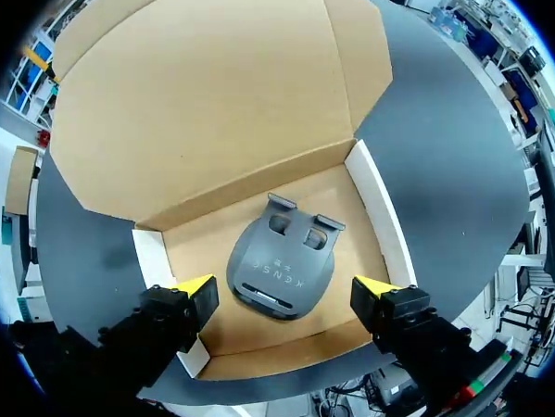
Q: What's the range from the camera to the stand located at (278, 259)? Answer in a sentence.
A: The camera's distance to the stand located at (278, 259) comes out to 5.2 inches.
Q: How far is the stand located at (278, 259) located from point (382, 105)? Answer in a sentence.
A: The distance from the stand located at (278, 259) to point (382, 105) is 7.5 inches.
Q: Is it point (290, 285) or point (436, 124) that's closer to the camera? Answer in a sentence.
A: Point (290, 285) and point (436, 124) differ in depth, and the closer of them is point (290, 285).
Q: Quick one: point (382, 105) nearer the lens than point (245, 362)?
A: no
